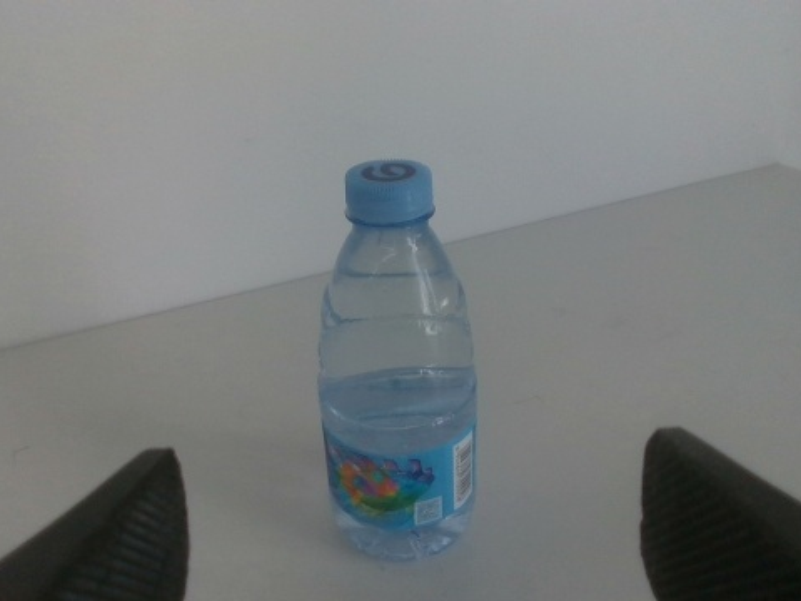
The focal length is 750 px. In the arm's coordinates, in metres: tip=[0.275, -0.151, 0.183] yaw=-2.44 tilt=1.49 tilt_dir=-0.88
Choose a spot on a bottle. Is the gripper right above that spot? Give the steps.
Bottle: pixel (397, 388)
Spot straight below the gripper: below the picture
Error right in the picture ≈ -0.001 m
Error up in the picture ≈ 0.157 m
Picture right, in the arm's axes = (cos(yaw), sin(yaw)) = (cos(-2.44), sin(-2.44)) = (-0.764, -0.645)
Picture up, in the arm's axes = (-sin(yaw), cos(yaw)) = (0.645, -0.764)
Move = error right · picture right + error up · picture up = -0.001 · (-0.764, -0.645) + 0.157 · (0.645, -0.764) = (0.102, -0.119) m
Target = tip + move = (0.275, -0.151) + (0.102, -0.119) = (0.377, -0.270) m
Length of the move = √(0.102² + (-0.119)²) = 0.157 m
Lined up (within 0.02 m)? 0.157 ≥ 0.02, so no
